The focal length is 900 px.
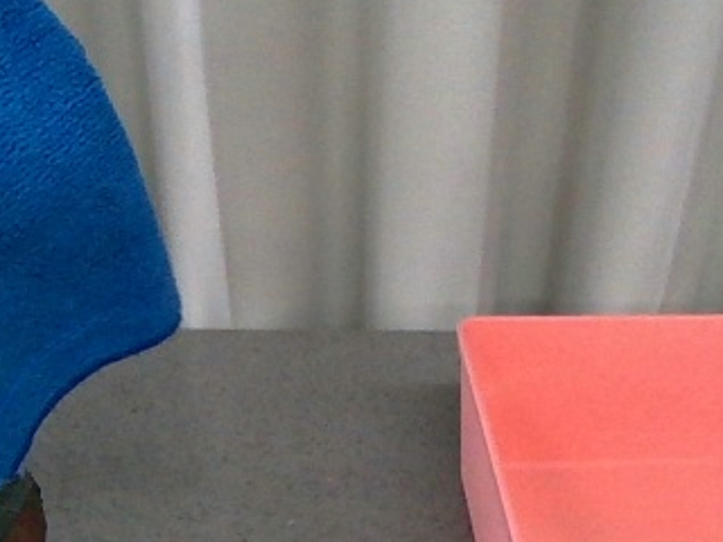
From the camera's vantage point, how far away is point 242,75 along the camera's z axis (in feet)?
2.02

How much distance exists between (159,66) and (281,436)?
272 mm

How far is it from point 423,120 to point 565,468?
0.844 feet

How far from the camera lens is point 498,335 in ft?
1.74

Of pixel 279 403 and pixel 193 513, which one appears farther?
pixel 279 403

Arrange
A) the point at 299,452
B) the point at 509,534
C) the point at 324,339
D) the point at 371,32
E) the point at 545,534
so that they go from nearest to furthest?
the point at 509,534 → the point at 545,534 → the point at 299,452 → the point at 371,32 → the point at 324,339

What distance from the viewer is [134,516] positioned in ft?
1.71

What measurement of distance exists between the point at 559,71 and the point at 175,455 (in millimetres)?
382

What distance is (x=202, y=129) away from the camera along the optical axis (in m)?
0.62

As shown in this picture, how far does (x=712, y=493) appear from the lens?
1.775ft

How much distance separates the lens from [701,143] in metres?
0.63

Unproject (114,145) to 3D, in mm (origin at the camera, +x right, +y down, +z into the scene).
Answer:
(-63, -32, 228)

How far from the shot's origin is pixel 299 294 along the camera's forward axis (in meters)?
0.73

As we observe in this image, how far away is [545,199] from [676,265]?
110 millimetres

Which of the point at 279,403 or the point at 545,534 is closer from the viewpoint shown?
the point at 545,534

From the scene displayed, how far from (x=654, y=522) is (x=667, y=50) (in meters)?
0.30

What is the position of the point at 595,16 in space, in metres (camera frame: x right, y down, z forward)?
(0.162, -0.177, 0.638)

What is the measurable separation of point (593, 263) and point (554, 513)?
0.25 metres

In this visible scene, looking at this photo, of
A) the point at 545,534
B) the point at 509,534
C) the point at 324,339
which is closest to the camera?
the point at 509,534

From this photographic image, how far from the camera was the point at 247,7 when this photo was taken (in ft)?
1.95

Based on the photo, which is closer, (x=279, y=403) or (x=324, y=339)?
(x=279, y=403)

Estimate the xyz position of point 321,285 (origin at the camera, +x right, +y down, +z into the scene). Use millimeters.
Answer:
(-33, 12, 740)

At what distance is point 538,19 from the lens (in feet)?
2.08
